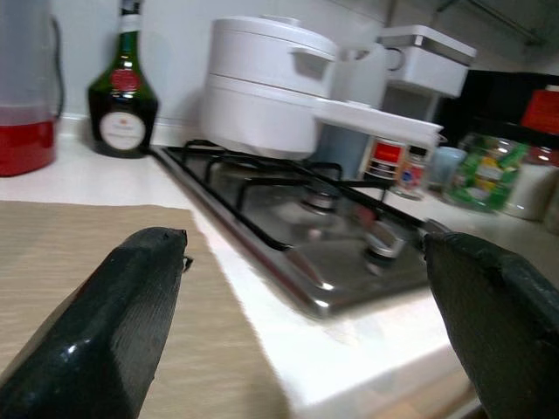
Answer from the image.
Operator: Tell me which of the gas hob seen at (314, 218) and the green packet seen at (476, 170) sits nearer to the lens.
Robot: The gas hob
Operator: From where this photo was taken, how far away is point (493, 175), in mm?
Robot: Roughly 637 millimeters
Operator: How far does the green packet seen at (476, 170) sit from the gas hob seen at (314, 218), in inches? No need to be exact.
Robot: Roughly 17 inches
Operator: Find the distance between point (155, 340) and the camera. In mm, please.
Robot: Roughly 77 millimeters
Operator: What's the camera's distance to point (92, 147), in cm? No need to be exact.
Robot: Roughly 55 centimeters
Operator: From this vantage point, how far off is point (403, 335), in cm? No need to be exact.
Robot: Roughly 24 centimeters
